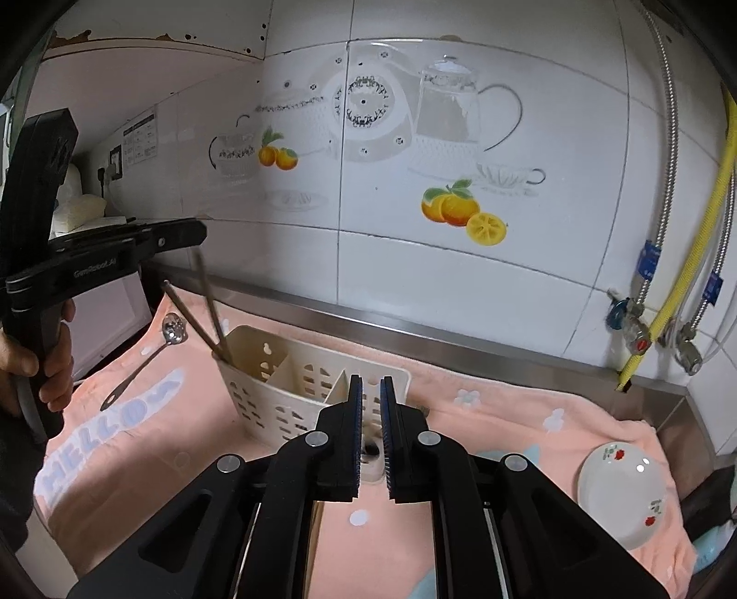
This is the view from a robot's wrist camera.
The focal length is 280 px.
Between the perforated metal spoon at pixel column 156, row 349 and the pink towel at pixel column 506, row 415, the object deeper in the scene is the perforated metal spoon.
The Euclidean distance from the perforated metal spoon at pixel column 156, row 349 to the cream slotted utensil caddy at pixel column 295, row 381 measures 14.0 inches.
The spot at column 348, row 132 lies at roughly 10.9 inches from the camera.
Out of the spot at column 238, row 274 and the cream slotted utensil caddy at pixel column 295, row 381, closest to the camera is the cream slotted utensil caddy at pixel column 295, row 381.
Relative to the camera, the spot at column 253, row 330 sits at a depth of 11.6 inches.
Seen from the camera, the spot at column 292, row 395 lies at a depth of 8.9 inches.
